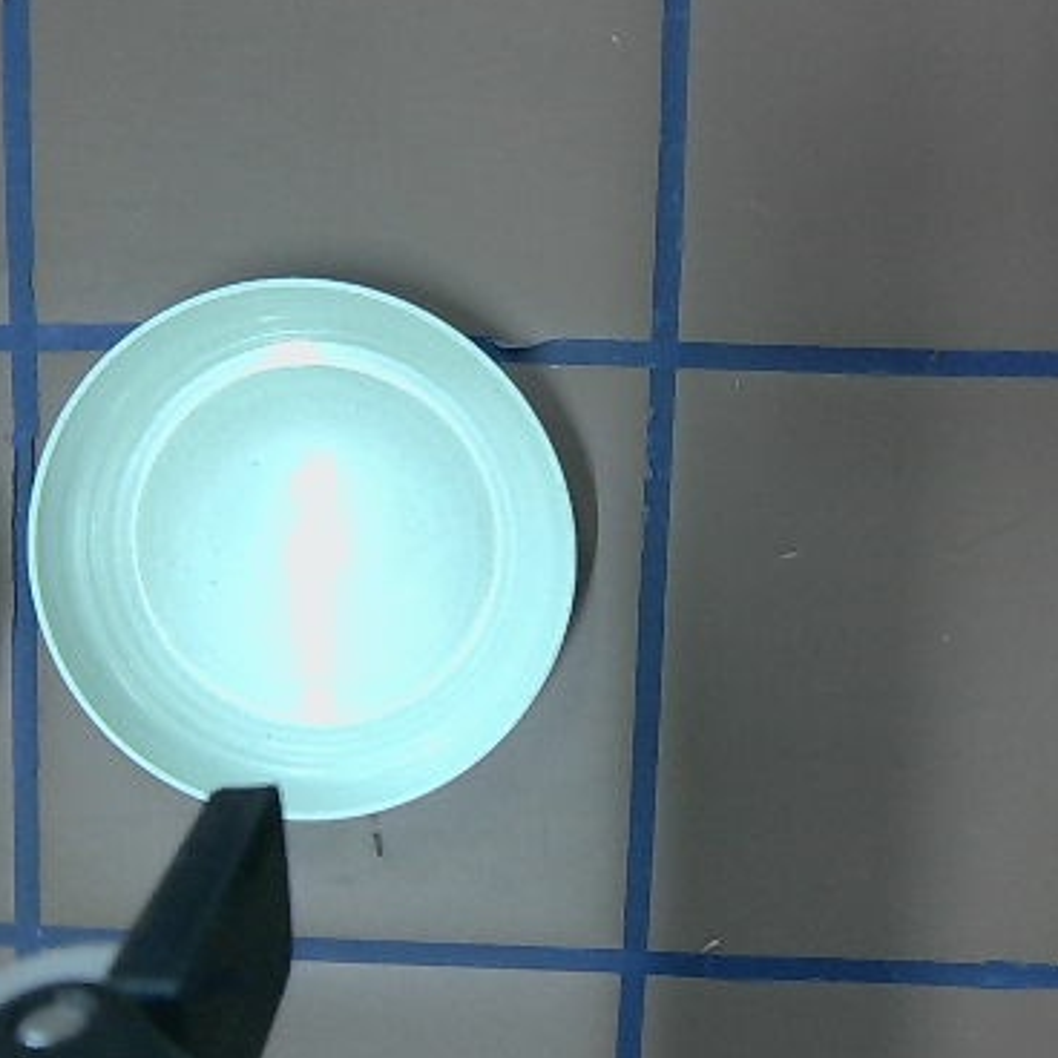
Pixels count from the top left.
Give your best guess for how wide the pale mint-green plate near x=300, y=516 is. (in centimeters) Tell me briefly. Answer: About 19.6cm across.
